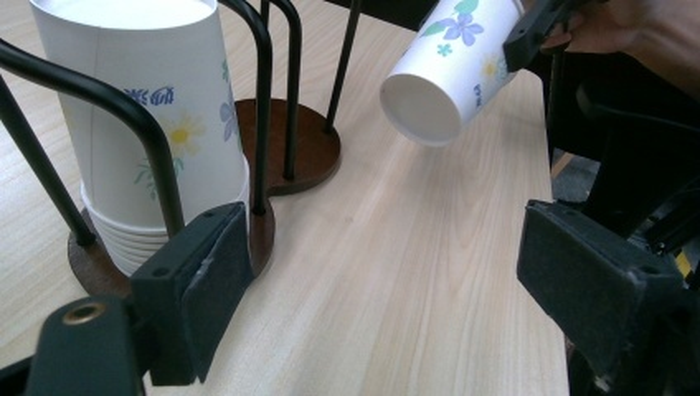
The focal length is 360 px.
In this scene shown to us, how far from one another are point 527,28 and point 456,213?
13.1 centimetres

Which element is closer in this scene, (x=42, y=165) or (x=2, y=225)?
(x=42, y=165)

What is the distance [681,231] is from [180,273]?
5.504 ft

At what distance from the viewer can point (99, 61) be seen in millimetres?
103

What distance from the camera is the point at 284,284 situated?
0.672 ft

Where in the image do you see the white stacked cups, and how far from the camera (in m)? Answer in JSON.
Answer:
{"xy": [121, 164], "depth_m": 0.126}

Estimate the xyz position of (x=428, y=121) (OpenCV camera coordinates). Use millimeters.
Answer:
(45, -45, 207)

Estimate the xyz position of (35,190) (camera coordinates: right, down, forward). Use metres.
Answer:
(-0.191, -0.005, 0.215)

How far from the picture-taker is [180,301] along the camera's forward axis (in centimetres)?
6.3

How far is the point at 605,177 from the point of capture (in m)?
0.42

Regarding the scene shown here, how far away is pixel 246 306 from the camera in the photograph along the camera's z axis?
0.628ft

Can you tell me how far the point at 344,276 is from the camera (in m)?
0.22

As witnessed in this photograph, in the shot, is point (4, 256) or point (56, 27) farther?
point (4, 256)

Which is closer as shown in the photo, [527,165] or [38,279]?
[38,279]

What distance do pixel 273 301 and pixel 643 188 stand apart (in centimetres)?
43.2

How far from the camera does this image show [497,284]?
234mm

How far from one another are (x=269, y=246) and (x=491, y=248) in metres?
0.15

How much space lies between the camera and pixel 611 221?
44.4cm
